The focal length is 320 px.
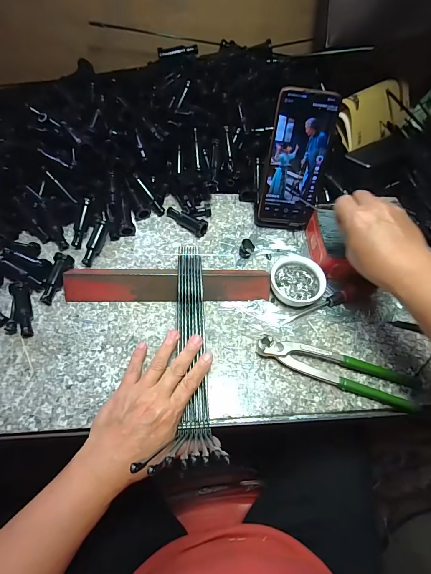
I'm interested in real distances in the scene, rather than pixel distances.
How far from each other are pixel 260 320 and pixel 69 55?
574 mm

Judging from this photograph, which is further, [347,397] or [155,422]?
[347,397]

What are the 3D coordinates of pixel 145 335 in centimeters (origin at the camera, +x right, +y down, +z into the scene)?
(-8.7, 6.0, 39.8)

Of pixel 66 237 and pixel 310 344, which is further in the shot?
pixel 66 237

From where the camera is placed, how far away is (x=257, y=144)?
516 mm

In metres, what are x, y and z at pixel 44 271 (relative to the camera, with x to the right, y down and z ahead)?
(-0.215, -0.018, 0.414)

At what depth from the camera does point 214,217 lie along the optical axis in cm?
51.4

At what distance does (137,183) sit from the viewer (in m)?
0.489

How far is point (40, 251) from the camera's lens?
0.452 meters

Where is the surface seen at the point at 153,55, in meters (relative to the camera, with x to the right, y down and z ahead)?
(-0.107, -0.397, 0.583)

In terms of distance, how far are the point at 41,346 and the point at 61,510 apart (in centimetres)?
18.0

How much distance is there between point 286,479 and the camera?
19.54 inches

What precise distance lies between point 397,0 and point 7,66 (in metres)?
0.635

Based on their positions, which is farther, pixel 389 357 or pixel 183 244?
pixel 183 244

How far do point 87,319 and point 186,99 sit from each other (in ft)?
1.277

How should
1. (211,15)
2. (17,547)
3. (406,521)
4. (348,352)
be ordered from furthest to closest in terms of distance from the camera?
(406,521) → (211,15) → (348,352) → (17,547)

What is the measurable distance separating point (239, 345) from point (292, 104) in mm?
306

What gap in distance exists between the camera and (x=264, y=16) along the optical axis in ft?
1.830

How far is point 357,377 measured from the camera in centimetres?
38.9

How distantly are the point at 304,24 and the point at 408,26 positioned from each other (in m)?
0.169

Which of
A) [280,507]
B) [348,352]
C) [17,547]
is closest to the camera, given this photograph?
[17,547]

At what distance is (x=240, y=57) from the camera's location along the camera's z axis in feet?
1.798

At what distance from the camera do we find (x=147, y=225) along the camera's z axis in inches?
19.56
